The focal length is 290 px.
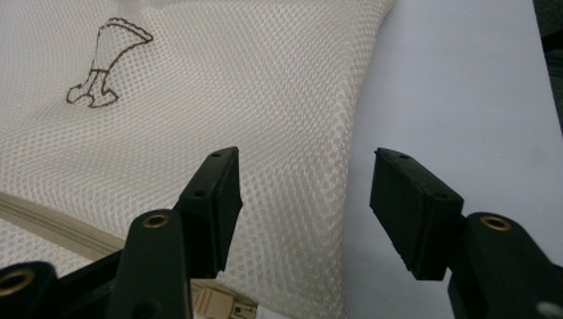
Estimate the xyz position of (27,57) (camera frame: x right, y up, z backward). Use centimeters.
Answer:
(-19.3, 7.7, -21.8)

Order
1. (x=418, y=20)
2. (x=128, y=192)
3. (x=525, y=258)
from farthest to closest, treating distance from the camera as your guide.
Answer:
(x=418, y=20)
(x=128, y=192)
(x=525, y=258)

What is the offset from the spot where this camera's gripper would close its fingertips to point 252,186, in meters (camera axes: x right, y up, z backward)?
(-0.021, -0.005, -0.010)

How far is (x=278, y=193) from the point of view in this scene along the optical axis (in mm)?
113

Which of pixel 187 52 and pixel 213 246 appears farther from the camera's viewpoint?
pixel 187 52

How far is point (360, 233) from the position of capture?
13.8cm

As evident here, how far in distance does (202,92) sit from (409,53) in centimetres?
14.2

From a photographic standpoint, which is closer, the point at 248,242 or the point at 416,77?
the point at 248,242

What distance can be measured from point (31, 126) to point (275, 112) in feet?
0.53

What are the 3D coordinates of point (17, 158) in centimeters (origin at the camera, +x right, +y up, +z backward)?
(-16.1, 0.0, -17.6)

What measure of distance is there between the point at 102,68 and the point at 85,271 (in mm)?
190

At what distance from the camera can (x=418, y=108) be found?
6.70 inches

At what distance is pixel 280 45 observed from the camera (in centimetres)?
19.0

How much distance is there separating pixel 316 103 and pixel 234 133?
0.05m

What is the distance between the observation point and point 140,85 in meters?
0.20

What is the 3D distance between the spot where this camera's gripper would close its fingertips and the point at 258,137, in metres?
0.06

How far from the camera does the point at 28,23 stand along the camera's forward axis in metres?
0.23

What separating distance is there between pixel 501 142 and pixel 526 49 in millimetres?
79

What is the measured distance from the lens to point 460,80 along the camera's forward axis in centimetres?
17.7

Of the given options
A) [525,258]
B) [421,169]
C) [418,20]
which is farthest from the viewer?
[418,20]

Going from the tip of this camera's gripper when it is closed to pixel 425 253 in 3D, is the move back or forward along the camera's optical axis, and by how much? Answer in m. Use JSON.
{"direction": "back", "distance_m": 0.039}

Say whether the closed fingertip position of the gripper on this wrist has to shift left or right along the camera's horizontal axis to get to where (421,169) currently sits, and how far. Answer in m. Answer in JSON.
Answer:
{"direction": "right", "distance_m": 0.032}

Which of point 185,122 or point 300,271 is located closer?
point 300,271

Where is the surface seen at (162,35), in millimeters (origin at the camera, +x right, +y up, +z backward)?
(-89, 93, -217)

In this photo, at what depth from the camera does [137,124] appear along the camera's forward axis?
0.611 ft

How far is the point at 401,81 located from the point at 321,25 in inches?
2.44

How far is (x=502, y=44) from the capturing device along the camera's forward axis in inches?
7.43
